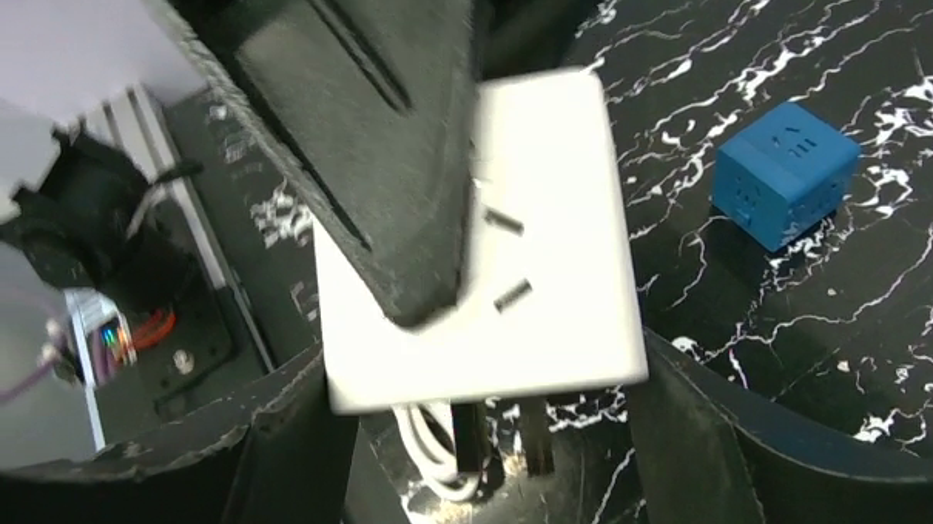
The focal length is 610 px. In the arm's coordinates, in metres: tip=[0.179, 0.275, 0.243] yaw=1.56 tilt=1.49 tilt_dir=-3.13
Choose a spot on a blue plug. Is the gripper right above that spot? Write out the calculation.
Blue plug: pixel (782, 171)
Going straight down, the gripper lands at: (492, 341)
Gap right in the picture: about 0.136 m
Gap up in the picture: about 0.177 m
Picture right, in the arm's axes = (cos(yaw), sin(yaw)) = (cos(1.56), sin(1.56)) = (0.011, 1.000)
Picture up, in the arm's axes = (-sin(yaw), cos(yaw)) = (-1.000, 0.011)
Move = gap right * picture right + gap up * picture up = 0.136 * (0.011, 1.000) + 0.177 * (-1.000, 0.011) = (-0.176, 0.138) m
Target = tip + move = (0.179, 0.275) + (-0.176, 0.138) = (0.003, 0.413) m
Length of the move = sqrt((-0.176)^2 + 0.138^2) = 0.224 m
Lined up (within 0.02 m)? 0.224 >= 0.02, so no
